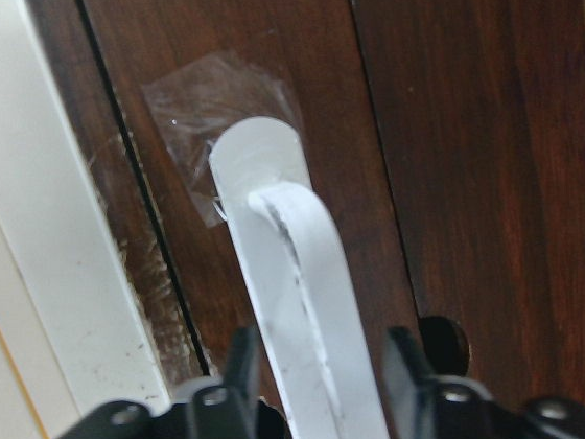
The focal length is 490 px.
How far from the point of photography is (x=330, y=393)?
0.450ft

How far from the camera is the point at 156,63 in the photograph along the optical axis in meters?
0.143

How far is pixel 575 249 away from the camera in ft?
0.674

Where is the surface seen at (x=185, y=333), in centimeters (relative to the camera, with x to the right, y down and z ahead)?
(-3.4, 3.7, 15.6)

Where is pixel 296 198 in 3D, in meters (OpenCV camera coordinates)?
(0.001, -0.006, 0.135)

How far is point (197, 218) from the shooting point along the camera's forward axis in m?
0.153

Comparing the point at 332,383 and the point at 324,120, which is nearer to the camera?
the point at 332,383

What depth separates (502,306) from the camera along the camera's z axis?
0.652 feet

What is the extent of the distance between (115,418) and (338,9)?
0.135 m

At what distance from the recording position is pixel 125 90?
0.142 m

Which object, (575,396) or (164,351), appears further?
(575,396)

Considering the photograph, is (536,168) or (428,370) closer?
(428,370)

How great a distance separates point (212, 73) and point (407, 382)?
0.103m

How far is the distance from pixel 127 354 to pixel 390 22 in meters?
0.141

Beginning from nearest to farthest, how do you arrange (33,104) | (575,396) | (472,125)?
(33,104) < (472,125) < (575,396)

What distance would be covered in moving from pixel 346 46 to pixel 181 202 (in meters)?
0.074

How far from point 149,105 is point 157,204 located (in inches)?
1.16

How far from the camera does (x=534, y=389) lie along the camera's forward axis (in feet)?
0.690

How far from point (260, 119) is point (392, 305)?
3.31 inches

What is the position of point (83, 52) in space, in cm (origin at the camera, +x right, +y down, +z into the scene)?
(-5.9, -4.7, 13.7)

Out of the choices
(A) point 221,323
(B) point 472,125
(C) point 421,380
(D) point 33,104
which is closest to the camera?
(C) point 421,380

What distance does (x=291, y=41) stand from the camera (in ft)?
0.513

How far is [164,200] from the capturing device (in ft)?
0.489
